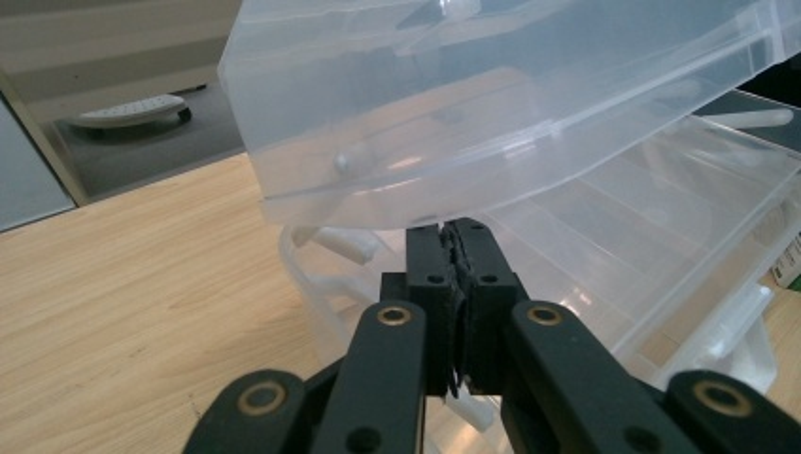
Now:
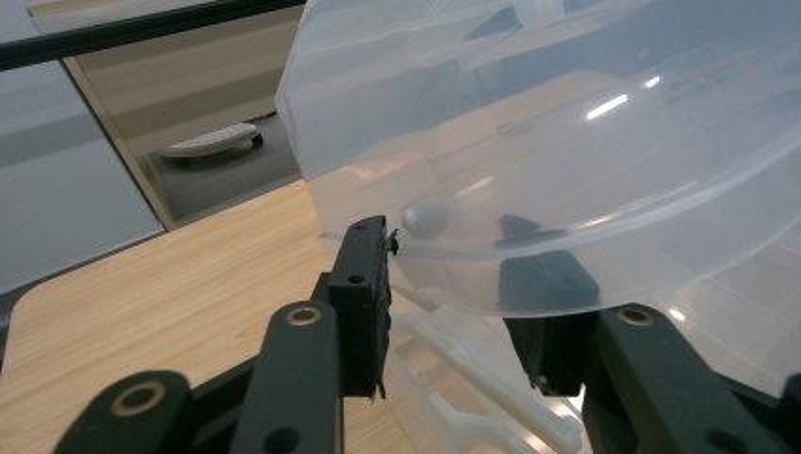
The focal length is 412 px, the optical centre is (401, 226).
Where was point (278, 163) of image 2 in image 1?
[209, 139]
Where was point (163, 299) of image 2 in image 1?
[86, 272]
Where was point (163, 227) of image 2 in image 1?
[74, 203]
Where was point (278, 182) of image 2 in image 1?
[208, 159]
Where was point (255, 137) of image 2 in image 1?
[183, 110]
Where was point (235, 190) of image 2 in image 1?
[159, 165]
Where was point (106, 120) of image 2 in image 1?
[2, 80]
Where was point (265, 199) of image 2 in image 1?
[198, 173]
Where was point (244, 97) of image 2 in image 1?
[171, 66]
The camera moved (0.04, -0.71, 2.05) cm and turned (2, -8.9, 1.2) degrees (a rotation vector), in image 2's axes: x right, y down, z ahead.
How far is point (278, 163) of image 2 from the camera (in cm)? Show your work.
In image 1: (209, 139)
Lens distortion: small
With the camera's turn undone = (209, 139) rotated by (-2, 8.9, -1.2) degrees = (282, 162)
Shift in x = 282 - 278 = 4 px, too small to triangulate
Depth by eye ≈ 174.8 cm
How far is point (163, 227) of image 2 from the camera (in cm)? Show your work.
In image 1: (74, 203)
Lens distortion: small
With the camera's turn undone = (74, 203) rotated by (-2, 8.9, -1.2) degrees = (168, 225)
Shift in x = 168 - 163 = 5 px, too small to triangulate
Depth by eye ≈ 134.9 cm
